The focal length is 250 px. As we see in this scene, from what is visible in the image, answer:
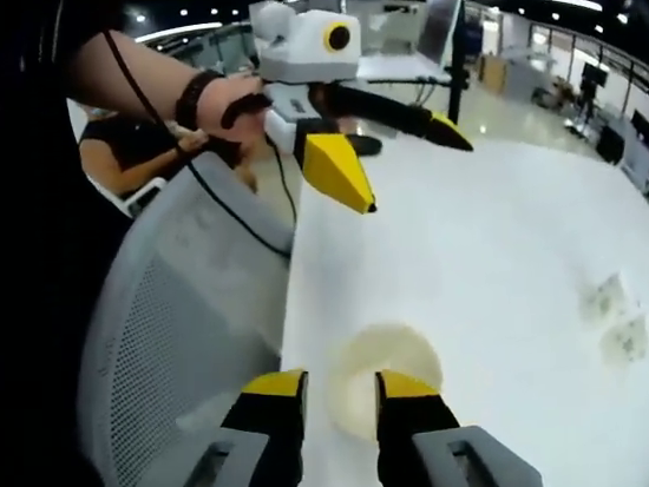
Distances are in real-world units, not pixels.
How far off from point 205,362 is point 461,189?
44.6 cm

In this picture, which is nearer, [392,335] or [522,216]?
[392,335]

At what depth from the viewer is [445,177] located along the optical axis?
40.9 cm

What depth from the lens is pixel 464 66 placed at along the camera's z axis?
0.476 m

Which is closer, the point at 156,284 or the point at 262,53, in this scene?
the point at 262,53

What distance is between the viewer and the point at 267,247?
0.311 m

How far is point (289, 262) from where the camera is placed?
33.5 centimetres

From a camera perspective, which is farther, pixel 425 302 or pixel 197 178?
pixel 425 302

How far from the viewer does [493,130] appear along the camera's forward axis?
2363 millimetres

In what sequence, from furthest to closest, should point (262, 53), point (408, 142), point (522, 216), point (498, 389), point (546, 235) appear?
point (408, 142) > point (522, 216) > point (546, 235) > point (498, 389) > point (262, 53)

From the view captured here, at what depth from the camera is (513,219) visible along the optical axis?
12.65 inches

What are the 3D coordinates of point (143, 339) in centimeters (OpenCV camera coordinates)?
(-15.1, 7.5, 15.6)

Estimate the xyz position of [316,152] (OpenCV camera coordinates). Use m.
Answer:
(-0.004, -0.049, 0.129)

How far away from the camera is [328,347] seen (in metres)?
0.245

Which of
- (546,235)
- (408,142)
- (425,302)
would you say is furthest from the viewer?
(408,142)

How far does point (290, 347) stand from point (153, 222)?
190 mm

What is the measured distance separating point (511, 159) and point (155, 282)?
0.676 m

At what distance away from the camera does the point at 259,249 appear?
29.9 centimetres

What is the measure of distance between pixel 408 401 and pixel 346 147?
0.402 ft

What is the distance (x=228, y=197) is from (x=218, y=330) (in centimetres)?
14.8

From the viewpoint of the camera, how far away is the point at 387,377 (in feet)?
0.301

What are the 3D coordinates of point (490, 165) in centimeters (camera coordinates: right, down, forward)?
(34.4, -17.2, 42.5)

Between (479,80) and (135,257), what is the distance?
5.935 m
